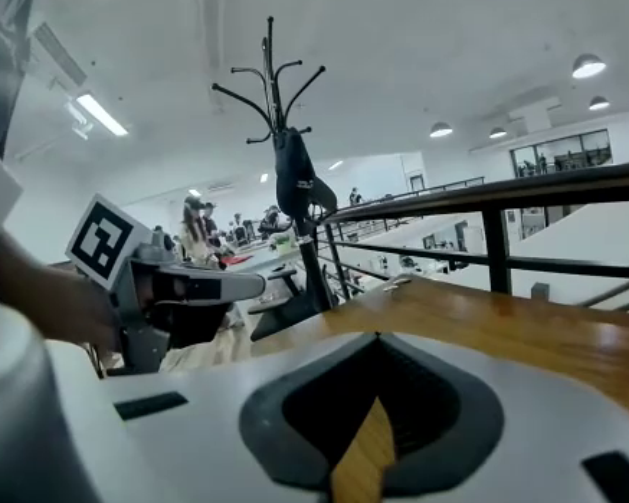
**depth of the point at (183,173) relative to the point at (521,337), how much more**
Roughly 3.75 m.

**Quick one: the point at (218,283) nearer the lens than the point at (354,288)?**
Yes.

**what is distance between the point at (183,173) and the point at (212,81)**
Approximately 1.88 m.

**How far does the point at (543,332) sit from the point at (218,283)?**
Estimated: 0.52 m.

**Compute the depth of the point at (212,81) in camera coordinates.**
Around 2.77 m.

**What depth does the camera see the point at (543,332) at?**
About 0.25 m.

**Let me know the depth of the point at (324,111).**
Estimated at 3.89 m.

